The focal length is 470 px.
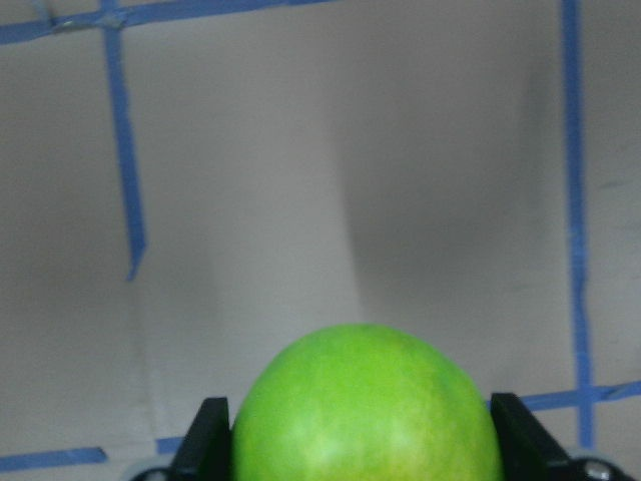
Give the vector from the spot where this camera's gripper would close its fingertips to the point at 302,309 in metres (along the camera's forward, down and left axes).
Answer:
(0.104, -0.019, 0.023)

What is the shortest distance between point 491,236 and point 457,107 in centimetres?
7.4

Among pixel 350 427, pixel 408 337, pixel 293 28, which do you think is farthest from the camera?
pixel 293 28

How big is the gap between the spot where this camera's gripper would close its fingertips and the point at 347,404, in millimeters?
19

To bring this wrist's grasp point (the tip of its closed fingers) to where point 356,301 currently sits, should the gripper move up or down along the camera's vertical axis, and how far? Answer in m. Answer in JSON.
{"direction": "up", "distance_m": 0.023}

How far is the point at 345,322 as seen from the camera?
26.5 cm

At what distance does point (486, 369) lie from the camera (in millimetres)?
268

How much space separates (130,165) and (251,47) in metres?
0.09

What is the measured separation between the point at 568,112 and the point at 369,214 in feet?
0.40

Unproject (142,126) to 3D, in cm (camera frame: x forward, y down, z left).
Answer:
(25.3, -6.2, 9.8)

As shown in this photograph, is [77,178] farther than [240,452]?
Yes

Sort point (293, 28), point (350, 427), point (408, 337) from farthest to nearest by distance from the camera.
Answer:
point (293, 28) > point (408, 337) > point (350, 427)

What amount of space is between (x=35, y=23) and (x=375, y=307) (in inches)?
9.44

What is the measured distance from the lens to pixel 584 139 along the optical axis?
255 millimetres

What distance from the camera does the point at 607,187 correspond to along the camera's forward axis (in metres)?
0.26

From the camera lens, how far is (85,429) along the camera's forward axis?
0.27 meters

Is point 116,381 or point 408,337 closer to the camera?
point 408,337

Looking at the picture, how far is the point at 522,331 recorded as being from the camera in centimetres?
26.6

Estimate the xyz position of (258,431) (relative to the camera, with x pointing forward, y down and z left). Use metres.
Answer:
(0.145, 0.059, 0.020)

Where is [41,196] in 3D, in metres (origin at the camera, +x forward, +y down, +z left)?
(0.257, -0.024, 0.155)

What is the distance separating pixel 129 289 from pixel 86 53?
13.0 cm

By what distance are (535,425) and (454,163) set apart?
0.16 meters

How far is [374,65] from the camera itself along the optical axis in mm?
251

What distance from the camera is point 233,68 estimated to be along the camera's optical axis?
25.1 centimetres

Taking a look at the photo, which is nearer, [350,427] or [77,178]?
[350,427]

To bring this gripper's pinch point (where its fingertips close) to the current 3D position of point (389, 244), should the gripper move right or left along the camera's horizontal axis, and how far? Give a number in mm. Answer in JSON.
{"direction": "right", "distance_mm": 25}

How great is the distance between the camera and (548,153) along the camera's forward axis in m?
0.26
